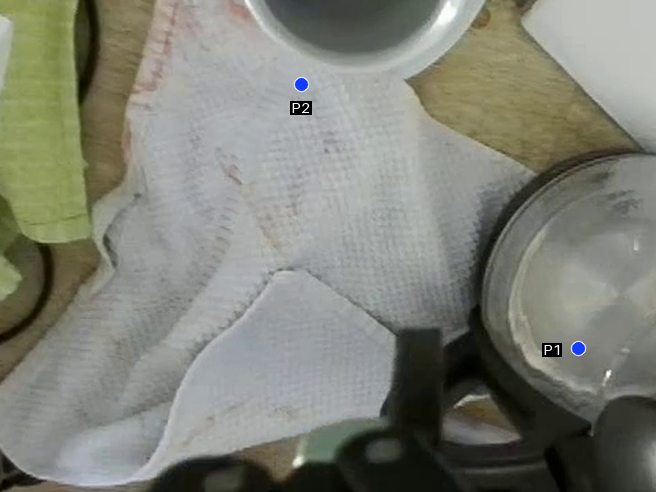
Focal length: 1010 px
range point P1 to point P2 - 19.2 centimetres.
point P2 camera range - 49.8 centimetres.
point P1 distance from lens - 50.5 centimetres.
